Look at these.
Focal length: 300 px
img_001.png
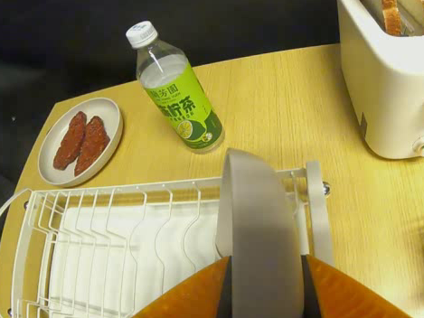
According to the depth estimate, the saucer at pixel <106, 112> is 513 millimetres from the camera.
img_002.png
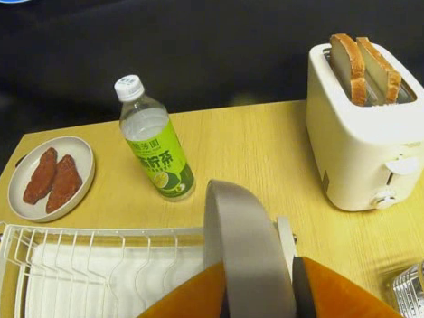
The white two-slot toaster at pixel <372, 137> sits 245 millimetres from the camera.
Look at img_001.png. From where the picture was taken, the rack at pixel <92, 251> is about 360 millimetres away.
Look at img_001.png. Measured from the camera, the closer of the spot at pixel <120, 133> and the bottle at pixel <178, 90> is the bottle at pixel <178, 90>.
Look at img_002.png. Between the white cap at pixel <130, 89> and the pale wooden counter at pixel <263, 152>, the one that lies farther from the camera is the pale wooden counter.
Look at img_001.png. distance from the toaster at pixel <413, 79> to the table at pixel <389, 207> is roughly 163 millimetres
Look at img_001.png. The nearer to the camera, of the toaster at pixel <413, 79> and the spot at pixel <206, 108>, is the toaster at pixel <413, 79>.
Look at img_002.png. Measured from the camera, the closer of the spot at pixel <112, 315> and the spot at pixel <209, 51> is the spot at pixel <112, 315>.
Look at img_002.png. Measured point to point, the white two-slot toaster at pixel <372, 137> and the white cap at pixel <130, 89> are 246 millimetres apart.
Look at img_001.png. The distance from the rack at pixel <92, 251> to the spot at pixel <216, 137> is 245 millimetres.
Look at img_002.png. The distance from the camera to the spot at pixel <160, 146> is 334 millimetres.
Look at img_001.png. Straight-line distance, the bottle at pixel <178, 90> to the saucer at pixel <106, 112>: 264 millimetres.
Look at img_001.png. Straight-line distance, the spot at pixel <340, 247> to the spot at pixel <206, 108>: 233 millimetres.
